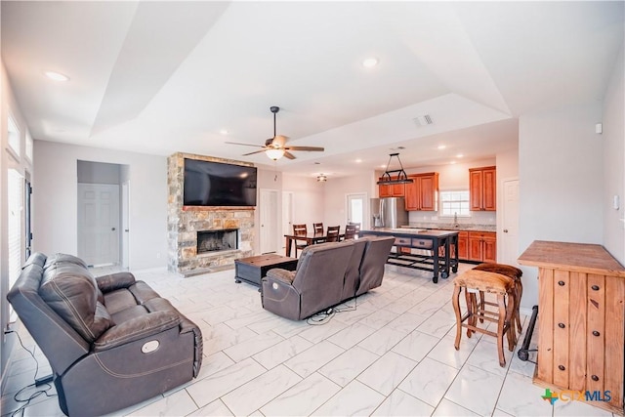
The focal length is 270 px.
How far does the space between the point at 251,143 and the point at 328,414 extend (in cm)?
484

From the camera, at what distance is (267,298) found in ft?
11.5

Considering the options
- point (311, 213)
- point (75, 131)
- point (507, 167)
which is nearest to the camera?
point (75, 131)

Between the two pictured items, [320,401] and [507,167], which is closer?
[320,401]

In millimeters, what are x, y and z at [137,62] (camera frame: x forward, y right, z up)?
(2328, -1494, 1240)

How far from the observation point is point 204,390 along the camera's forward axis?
206cm

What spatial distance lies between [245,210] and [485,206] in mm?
5788

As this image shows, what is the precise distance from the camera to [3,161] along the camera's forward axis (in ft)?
7.25

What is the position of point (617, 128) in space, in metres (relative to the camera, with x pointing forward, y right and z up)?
(2.17, 2.43, 0.64)

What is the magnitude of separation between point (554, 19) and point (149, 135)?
17.3ft

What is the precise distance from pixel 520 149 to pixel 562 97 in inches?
28.6

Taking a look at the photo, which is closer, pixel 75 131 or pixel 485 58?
pixel 485 58

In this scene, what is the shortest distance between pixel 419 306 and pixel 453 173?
467 centimetres

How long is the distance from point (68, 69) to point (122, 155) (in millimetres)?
3777

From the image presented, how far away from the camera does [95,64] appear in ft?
7.52

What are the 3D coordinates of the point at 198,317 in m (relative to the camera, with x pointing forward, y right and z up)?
(3.46, -1.44, -1.39)

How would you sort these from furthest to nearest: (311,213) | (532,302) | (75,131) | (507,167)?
(311,213) → (507,167) → (75,131) → (532,302)

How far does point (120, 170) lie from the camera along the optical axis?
6.64 m

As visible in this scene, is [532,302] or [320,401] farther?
[532,302]

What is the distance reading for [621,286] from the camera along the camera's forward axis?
179cm

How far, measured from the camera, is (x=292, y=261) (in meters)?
4.83

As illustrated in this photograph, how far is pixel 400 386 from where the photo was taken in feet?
6.82

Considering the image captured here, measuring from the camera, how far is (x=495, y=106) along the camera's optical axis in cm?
333
